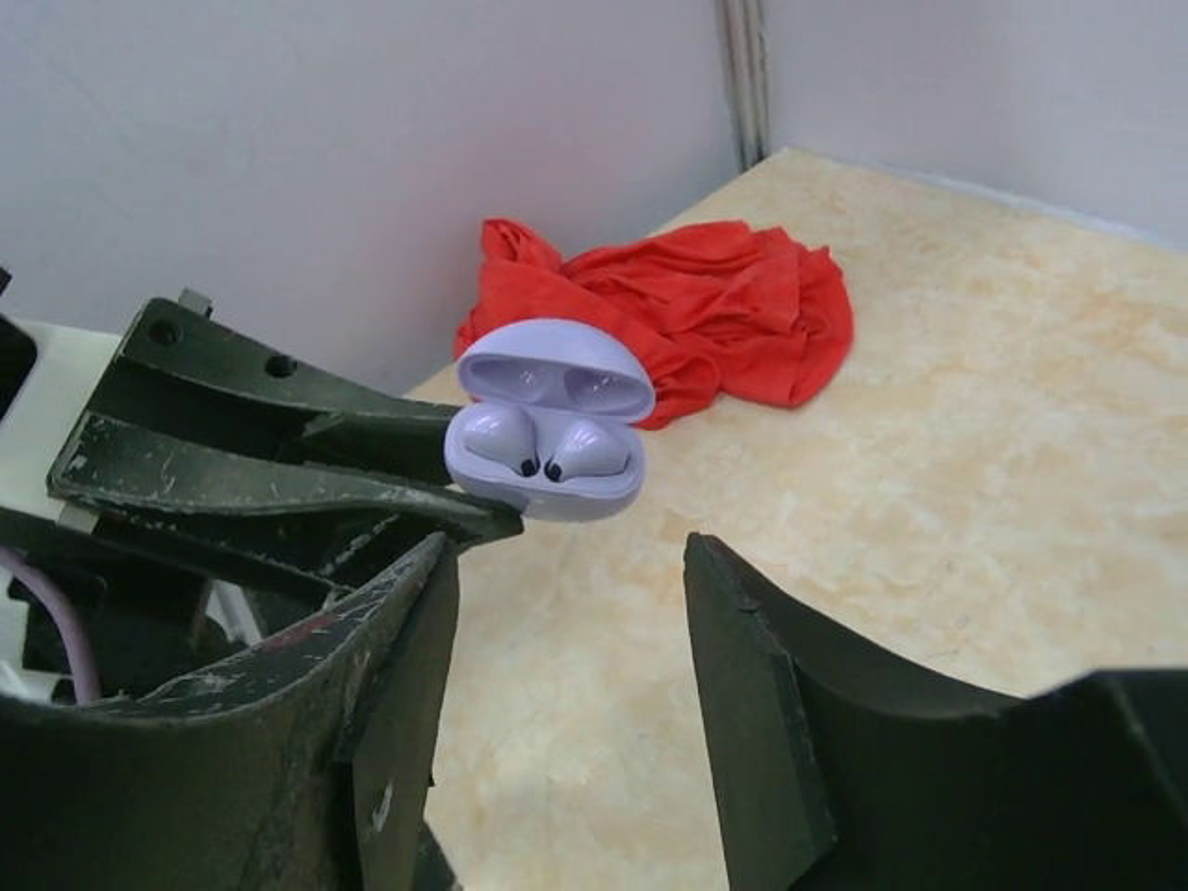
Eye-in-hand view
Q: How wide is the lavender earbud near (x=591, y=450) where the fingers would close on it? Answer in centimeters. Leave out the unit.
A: 1.6
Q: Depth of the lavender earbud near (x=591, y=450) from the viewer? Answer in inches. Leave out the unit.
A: 6.6
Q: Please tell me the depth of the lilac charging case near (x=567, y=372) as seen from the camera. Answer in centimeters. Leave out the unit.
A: 17.1
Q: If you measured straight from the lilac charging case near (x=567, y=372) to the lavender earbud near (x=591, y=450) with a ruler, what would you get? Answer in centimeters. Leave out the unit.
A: 1.9
